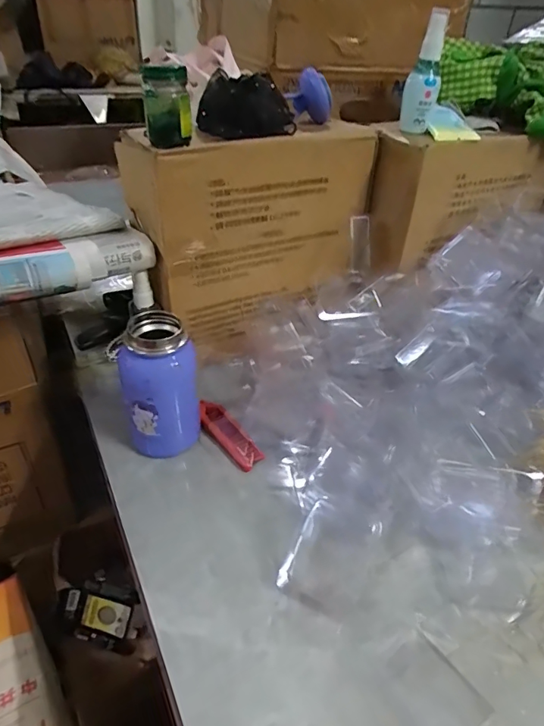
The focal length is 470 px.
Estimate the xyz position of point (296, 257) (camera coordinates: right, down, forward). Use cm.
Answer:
(3.2, -13.6, 60.5)

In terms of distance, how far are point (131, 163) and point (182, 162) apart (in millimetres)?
65

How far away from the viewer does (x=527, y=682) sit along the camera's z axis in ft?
1.124

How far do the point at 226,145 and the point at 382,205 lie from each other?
231mm

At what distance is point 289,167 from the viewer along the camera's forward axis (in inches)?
20.79

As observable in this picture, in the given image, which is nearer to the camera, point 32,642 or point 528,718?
point 528,718

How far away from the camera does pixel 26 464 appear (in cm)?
66.0

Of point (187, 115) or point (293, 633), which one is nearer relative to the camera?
point (293, 633)

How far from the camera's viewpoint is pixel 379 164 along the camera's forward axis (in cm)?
60.4

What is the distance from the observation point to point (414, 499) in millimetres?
457

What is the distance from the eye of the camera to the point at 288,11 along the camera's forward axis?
67.1 centimetres

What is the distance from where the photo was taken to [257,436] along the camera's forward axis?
497mm

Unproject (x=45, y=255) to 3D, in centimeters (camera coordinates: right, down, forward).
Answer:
(-23.0, -10.9, 47.7)

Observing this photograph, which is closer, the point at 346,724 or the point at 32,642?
the point at 346,724

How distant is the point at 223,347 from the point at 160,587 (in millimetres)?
317

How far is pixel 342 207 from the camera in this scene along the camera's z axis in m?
0.598

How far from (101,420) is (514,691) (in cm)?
45.4

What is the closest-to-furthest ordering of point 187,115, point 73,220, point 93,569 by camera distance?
point 187,115 < point 73,220 < point 93,569

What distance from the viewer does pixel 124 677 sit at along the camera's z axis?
0.659 meters

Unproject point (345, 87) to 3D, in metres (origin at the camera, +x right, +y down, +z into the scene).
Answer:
(0.113, -0.425, 0.725)

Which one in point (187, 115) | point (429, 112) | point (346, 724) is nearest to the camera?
point (346, 724)

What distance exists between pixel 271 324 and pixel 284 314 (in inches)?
0.90

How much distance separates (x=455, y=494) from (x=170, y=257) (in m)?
0.393
